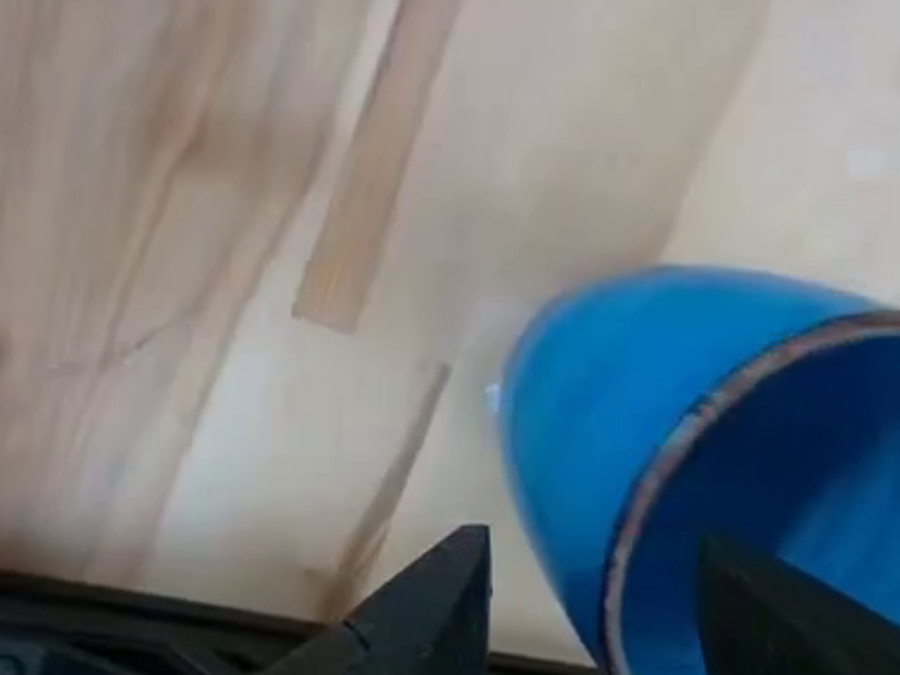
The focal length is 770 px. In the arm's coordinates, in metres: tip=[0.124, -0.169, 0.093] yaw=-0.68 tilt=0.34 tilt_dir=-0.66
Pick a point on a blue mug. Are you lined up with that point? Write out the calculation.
Blue mug: at (673, 418)
Going straight down, the gripper lands at: (438, 370)
Offset right in the image ≈ 0.017 m
Offset up in the image ≈ 0.015 m (as if seen from straight overhead; perspective puts the point's pixel below the landing spot)
Image right, in the arm's axes = (cos(yaw), sin(yaw)) = (cos(-0.68), sin(-0.68)) = (0.778, -0.629)
Image up, in the arm's axes = (-sin(yaw), cos(yaw)) = (0.629, 0.778)
Move = offset right * image right + offset up * image up = 0.017 * (0.778, -0.629) + 0.015 * (0.629, 0.778) = (0.023, 0.001) m
New position = tip + move = (0.124, -0.169) + (0.023, 0.001) = (0.147, -0.168) m
Distance to move = sqrt(0.023^2 + 0.001^2) = 0.023 m
Lined up (within 0.02 m)? 0.023 >= 0.02, so no
